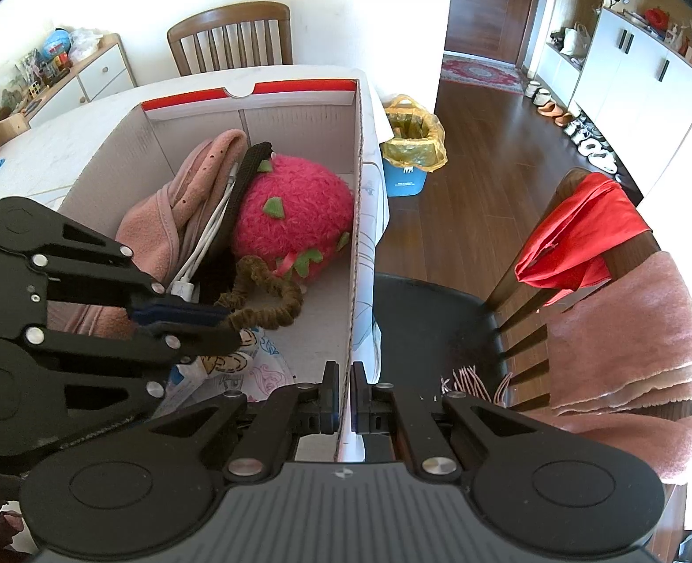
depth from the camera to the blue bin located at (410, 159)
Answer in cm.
110.5 cm, roughly.
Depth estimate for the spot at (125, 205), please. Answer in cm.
Around 24.7 cm.
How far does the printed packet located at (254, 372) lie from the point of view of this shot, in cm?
Approximately 21.2 cm.
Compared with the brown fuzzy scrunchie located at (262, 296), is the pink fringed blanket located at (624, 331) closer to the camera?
Nope.
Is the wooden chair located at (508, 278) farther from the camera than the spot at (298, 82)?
Yep.
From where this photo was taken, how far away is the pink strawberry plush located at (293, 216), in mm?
About 202 mm.
